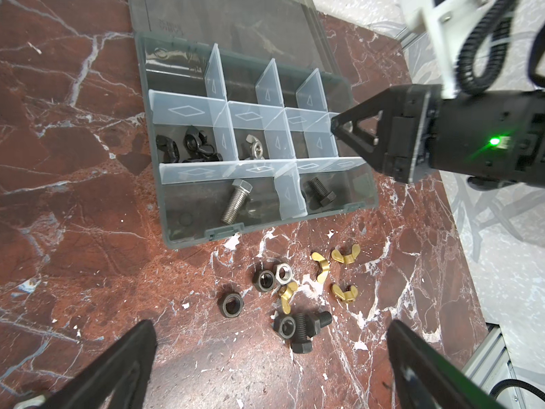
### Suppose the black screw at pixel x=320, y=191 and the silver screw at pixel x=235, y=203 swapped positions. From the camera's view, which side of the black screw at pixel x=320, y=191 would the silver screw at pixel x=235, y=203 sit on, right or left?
right

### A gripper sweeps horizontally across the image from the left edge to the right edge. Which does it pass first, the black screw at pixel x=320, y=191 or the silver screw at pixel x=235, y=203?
the silver screw

